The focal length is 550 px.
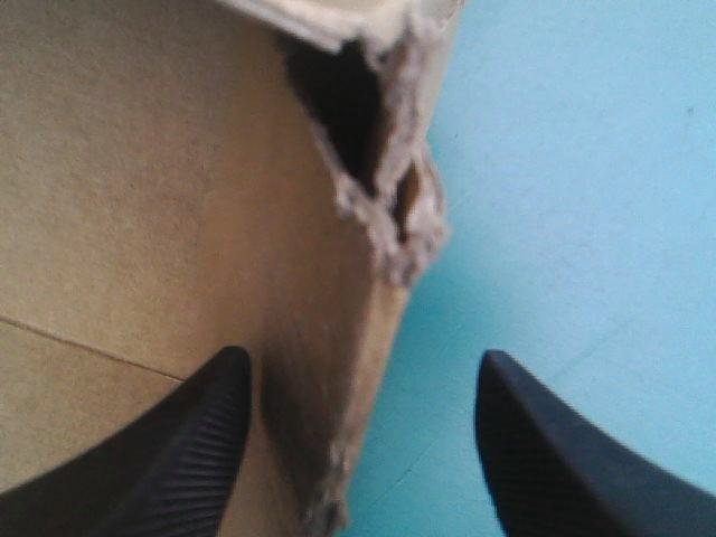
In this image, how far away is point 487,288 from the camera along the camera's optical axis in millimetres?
227

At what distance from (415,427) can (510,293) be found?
0.069m

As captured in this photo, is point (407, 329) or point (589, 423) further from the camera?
point (407, 329)

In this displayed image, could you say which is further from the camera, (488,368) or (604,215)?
(604,215)

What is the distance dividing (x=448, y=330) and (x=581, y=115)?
0.101 m

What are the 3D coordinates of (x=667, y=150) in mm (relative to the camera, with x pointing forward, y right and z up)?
(214, 119, 35)

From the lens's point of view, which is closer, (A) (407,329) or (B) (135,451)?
(B) (135,451)

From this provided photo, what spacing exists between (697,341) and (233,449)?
0.189 metres

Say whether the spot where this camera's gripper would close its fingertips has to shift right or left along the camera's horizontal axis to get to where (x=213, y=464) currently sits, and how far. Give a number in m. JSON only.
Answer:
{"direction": "left", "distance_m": 0.026}

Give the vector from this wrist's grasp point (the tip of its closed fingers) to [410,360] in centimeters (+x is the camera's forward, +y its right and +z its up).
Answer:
(10.9, 2.1, -1.7)

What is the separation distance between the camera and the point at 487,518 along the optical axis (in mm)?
231

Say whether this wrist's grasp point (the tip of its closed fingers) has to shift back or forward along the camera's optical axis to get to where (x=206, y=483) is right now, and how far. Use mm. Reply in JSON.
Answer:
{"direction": "back", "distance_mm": 28}

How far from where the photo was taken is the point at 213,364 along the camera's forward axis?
10.7 cm

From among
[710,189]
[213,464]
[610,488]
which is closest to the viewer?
[610,488]

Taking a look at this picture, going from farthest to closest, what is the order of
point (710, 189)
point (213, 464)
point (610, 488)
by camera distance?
point (710, 189), point (213, 464), point (610, 488)

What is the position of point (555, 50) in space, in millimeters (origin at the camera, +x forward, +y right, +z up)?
(219, 78, 75)

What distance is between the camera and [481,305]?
0.745 ft

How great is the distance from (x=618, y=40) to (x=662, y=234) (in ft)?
0.252

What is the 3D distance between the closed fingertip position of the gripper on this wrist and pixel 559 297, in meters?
0.130

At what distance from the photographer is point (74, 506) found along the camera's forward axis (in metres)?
0.064

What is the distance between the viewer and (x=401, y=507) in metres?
0.234

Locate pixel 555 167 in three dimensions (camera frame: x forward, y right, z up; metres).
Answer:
(0.221, 0.079, 0.030)

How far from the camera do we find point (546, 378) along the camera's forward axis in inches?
8.87

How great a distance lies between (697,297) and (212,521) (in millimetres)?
198

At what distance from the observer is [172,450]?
0.259 feet

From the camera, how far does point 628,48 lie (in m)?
0.215

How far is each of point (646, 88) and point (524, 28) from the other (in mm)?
52
